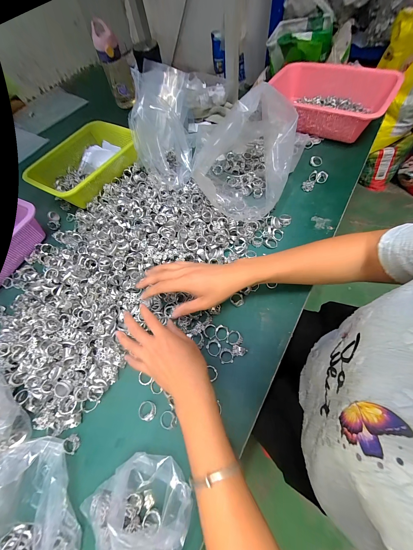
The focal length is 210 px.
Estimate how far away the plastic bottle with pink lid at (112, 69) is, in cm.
67.4
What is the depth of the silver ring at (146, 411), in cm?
31.6
